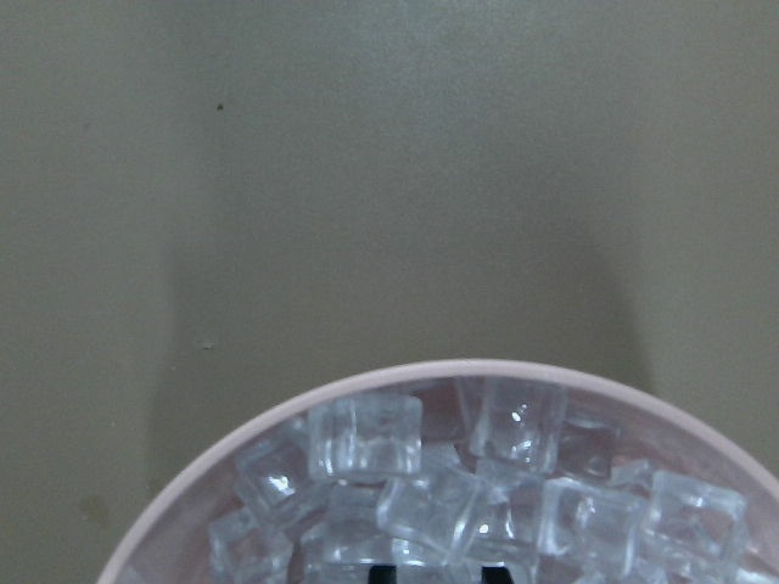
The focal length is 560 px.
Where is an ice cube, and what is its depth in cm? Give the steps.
Location: (363, 437)
Edges: (309, 438), (420, 438)
Size in the image = 420 − 309 = 111 px
Real size ≈ 2.9 cm
Distance = focal length × real size / size in the image = 560 × 2.9 / 111 = 14.6 cm
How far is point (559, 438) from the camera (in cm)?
15.9
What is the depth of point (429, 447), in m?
0.155
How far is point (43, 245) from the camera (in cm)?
22.9
